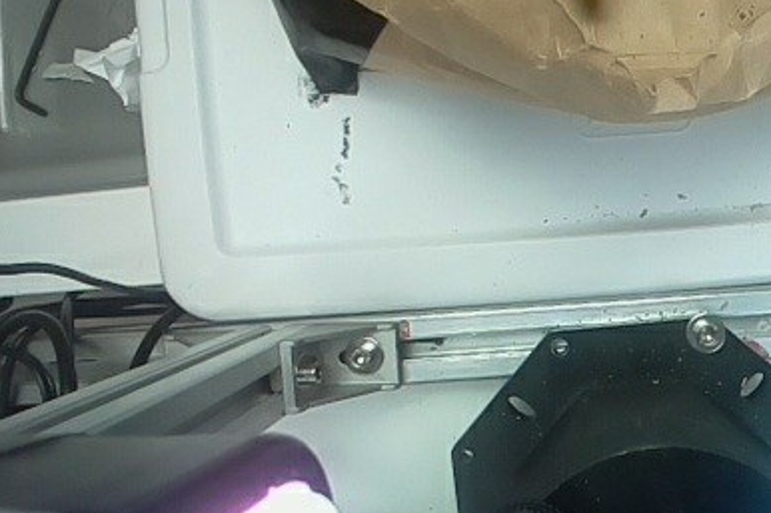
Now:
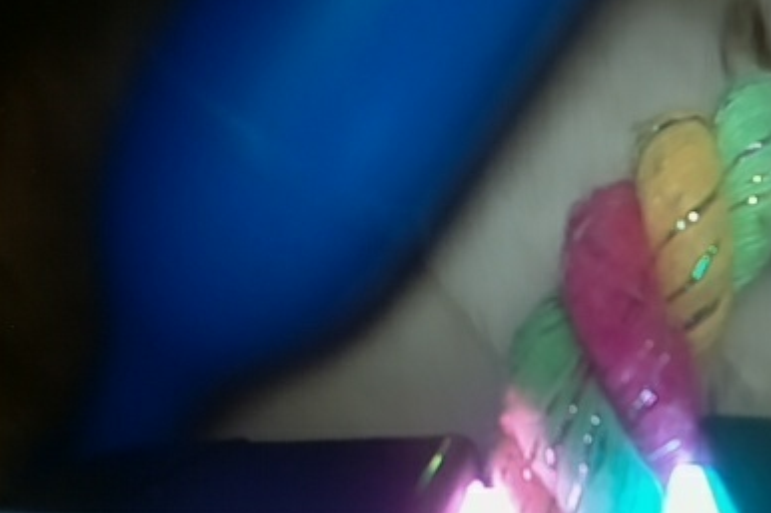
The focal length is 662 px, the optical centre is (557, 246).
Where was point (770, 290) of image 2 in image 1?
out of view
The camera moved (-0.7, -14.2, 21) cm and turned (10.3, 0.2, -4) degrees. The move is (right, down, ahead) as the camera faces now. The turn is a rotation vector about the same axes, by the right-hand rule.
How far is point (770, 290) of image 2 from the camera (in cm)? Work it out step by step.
Same point in image 1: out of view, so can't triangulate
Depth by eye: about 9.2 cm
